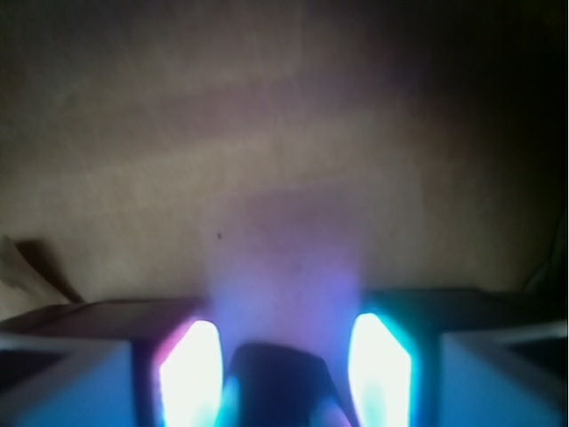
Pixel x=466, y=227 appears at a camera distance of 6.0 cm.
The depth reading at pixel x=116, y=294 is 6.3 cm.
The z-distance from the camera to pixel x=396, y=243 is 6.1 cm.
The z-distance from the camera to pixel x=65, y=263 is 6.2 cm.
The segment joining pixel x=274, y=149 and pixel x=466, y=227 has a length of 4.4 cm.
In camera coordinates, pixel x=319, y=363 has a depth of 6.6 cm.
